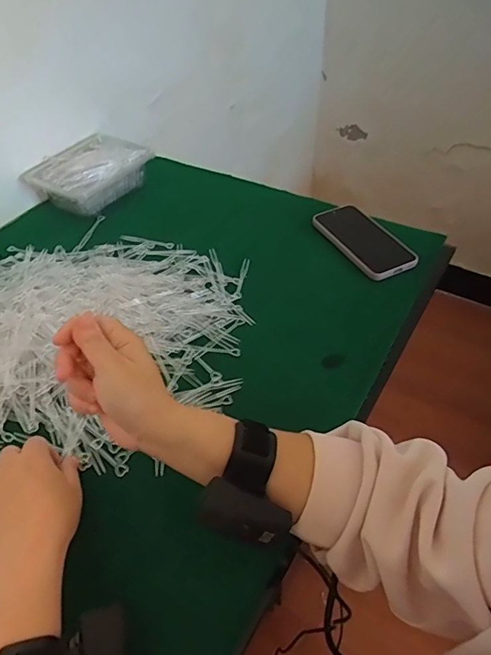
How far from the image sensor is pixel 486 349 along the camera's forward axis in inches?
57.72

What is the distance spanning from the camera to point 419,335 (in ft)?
5.032

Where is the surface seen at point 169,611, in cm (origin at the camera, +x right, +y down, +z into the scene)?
(-6.9, 25.5, 43.8)

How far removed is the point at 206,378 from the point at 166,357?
0.049 m

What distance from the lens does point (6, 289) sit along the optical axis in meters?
0.623

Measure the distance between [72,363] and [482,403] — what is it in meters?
1.243

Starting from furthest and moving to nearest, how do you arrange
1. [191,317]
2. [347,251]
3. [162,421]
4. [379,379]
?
[347,251], [191,317], [379,379], [162,421]

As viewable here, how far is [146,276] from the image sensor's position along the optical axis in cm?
63.0

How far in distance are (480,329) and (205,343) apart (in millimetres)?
1240

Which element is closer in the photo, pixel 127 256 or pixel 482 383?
pixel 127 256

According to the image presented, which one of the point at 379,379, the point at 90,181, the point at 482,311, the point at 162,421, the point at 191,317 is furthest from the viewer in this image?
the point at 482,311

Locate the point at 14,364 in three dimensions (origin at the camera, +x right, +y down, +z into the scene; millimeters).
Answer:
(-248, 40, 523)

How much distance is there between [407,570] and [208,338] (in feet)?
1.028

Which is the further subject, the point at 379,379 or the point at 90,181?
the point at 90,181

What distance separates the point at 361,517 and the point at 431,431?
1042 millimetres

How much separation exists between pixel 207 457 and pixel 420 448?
17.3cm

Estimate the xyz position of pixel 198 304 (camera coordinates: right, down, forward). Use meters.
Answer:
(-0.058, -0.028, 0.601)

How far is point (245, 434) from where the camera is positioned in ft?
1.269

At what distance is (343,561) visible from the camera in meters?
0.382

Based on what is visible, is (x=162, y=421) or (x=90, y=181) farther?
(x=90, y=181)

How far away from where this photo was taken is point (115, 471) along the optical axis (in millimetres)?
462

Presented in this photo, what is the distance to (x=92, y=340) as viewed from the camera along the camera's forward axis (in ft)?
1.242

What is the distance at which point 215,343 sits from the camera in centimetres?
56.5
